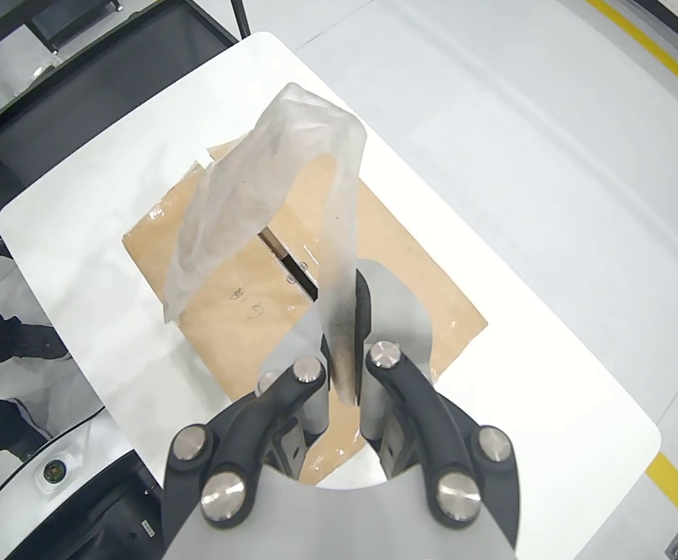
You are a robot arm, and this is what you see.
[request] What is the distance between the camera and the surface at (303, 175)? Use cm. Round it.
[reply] Approximately 33 centimeters.
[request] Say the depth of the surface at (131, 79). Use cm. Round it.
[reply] Approximately 80 centimeters.
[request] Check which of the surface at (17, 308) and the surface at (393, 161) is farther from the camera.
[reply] The surface at (17, 308).
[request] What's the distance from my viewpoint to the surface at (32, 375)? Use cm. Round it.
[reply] Approximately 105 centimeters.
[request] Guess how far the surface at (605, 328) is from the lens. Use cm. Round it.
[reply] Approximately 105 centimeters.
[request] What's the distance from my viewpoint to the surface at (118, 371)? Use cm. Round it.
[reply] Approximately 46 centimeters.
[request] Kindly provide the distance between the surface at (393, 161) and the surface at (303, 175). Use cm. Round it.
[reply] Approximately 25 centimeters.
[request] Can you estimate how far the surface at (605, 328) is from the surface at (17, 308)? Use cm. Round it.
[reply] Approximately 204 centimeters.
